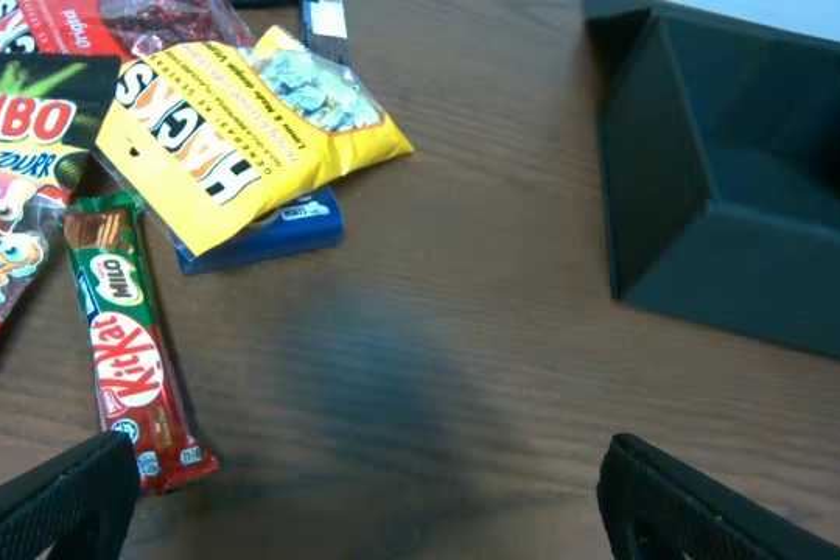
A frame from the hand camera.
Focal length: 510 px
Prompt: Gripper to the right of the KitKat bar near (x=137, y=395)? Return a boolean.
Response: true

Prompt: Is it left or right that the yellow packet needs to move in order to be horizontally centred in the image?
Response: right

Prompt: The direction from the yellow packet to the KitKat bar in the image: down or up?
Response: down

